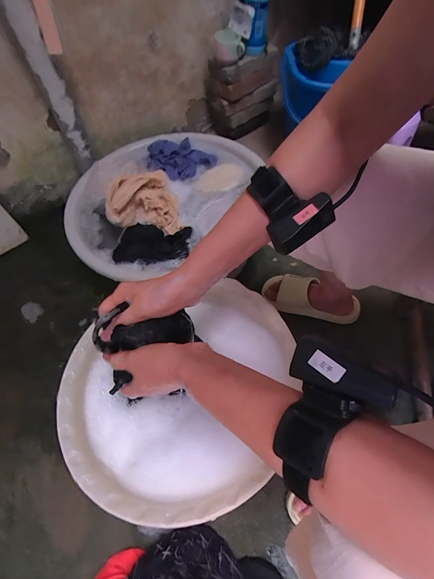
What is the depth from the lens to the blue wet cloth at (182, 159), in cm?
75.4
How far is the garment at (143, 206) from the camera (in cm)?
64.3
